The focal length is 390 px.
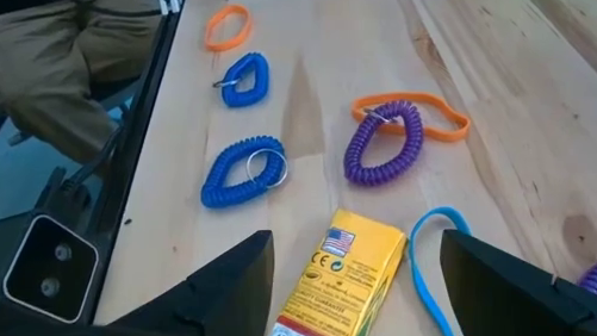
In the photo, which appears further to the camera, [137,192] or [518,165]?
[137,192]

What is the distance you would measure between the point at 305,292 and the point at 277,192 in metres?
0.07

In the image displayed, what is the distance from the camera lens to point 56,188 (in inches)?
8.79

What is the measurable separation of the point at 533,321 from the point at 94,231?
0.795 ft

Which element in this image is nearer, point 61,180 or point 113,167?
point 61,180

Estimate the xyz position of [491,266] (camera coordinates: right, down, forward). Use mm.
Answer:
(40, 20, 77)

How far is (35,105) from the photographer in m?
0.90

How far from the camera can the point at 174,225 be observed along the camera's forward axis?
0.24 metres

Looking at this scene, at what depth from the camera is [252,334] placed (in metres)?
0.08

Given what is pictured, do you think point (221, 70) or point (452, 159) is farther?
point (221, 70)

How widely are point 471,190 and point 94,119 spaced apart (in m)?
0.95

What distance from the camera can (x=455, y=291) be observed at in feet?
0.30

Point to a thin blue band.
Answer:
(434, 274)

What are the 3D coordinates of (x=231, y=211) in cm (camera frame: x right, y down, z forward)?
(-3.9, 2.6, 23.2)

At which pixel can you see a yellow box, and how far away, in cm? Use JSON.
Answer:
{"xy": [333, 297], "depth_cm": 17.0}

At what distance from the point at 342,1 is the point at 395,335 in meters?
0.30

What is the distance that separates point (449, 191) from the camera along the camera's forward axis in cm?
20.6

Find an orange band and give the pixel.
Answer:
[227,23]

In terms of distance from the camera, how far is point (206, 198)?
0.762 ft

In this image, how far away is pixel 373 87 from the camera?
0.904 feet
